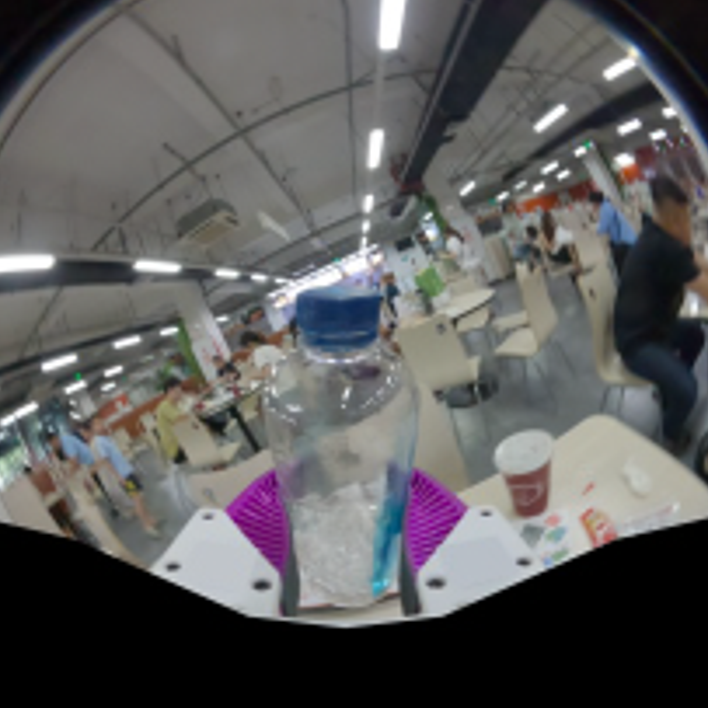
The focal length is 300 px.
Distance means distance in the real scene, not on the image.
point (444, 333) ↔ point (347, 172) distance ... 4.84 m
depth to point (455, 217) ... 6.23 m
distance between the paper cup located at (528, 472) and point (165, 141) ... 4.05 m
